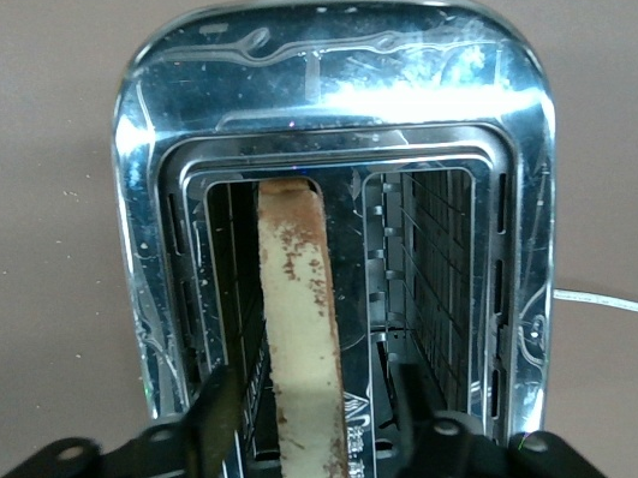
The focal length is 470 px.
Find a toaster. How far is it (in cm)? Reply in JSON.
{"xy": [405, 101], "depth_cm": 14.4}
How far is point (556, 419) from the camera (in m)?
0.40
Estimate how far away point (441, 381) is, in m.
0.23
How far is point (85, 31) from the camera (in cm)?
30.1
